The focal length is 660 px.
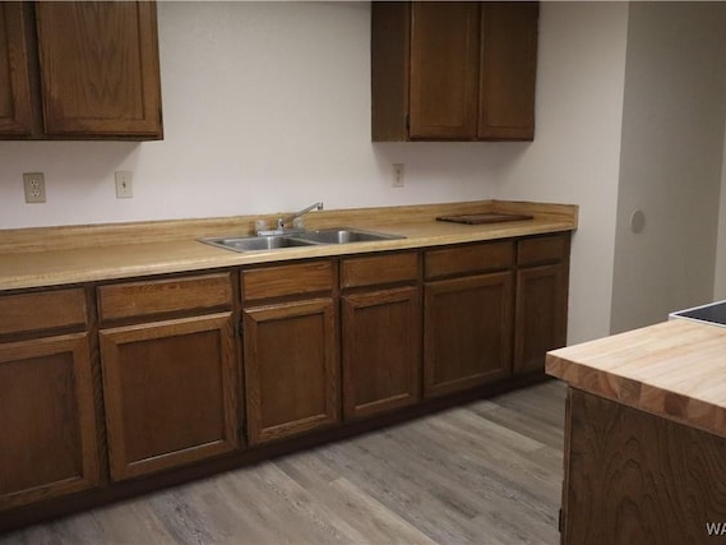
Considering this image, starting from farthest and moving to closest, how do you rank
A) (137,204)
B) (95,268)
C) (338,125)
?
1. (338,125)
2. (137,204)
3. (95,268)

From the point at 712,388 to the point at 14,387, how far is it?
1993 millimetres

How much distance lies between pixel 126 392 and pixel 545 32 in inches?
109

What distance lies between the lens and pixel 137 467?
2.37 meters

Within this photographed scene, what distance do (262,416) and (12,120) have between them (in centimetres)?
139

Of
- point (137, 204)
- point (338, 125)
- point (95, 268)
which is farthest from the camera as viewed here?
point (338, 125)

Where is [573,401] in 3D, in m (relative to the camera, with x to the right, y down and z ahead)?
(0.40, 0.25, 1.26)

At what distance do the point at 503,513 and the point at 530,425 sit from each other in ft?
2.56

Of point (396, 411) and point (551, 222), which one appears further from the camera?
point (551, 222)

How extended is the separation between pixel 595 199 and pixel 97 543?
2693 millimetres

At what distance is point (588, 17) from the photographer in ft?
10.9

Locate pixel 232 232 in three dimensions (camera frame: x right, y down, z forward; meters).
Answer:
(-0.60, -0.18, 3.07)

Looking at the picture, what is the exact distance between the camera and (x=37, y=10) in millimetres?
2238

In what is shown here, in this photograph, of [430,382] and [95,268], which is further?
[430,382]

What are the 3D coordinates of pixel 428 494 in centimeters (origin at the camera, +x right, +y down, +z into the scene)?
(24, 81, 242)

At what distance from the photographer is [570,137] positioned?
11.4 ft

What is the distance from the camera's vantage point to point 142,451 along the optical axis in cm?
238

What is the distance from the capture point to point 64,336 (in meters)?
2.17

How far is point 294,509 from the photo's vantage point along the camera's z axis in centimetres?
233

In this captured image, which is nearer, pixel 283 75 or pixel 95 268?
pixel 95 268

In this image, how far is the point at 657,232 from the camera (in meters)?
3.52

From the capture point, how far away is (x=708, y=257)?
387 cm

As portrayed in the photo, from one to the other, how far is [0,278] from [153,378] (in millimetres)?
606
